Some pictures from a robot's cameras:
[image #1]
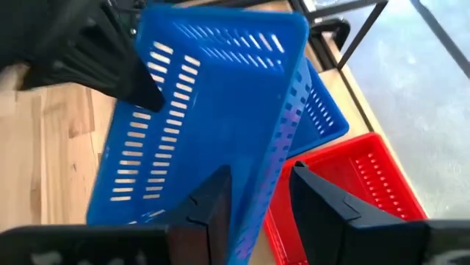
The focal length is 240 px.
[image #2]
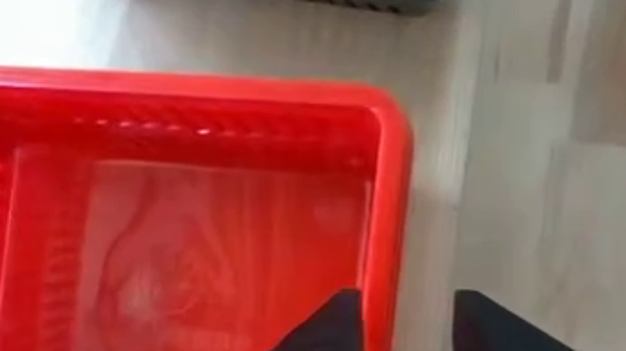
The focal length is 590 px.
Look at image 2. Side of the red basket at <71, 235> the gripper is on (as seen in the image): right
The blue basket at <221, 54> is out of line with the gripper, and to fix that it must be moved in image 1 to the right.
